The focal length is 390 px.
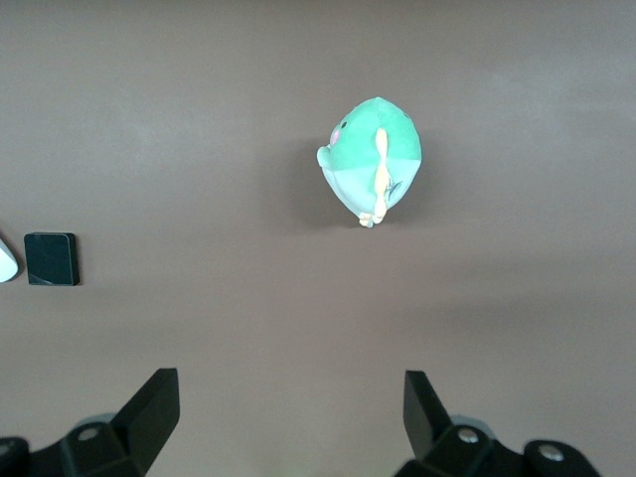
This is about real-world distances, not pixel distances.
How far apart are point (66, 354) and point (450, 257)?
0.651 metres

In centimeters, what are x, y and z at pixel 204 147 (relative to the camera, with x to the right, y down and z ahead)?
(-17.6, -14.0, 58.1)

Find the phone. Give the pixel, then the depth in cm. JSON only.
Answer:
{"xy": [51, 259], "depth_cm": 59.8}

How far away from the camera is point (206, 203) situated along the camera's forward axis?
0.594 m

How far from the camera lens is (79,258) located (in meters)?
0.612

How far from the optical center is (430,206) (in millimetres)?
587

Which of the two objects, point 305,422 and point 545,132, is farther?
point 305,422

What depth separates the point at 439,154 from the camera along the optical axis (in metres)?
0.575

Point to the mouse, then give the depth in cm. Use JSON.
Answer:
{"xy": [7, 261], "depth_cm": 60.0}

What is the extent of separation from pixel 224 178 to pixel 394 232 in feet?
0.897

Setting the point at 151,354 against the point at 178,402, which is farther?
the point at 151,354

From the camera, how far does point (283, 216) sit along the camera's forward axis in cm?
59.5

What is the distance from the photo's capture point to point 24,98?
574 mm

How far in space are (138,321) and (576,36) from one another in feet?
2.601

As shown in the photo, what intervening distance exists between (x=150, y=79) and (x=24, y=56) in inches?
7.43

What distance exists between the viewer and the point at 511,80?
55.6cm

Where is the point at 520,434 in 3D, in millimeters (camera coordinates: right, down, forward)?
(337, 329, 643)

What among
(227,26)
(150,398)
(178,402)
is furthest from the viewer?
(227,26)

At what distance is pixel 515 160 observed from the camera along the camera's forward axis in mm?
574
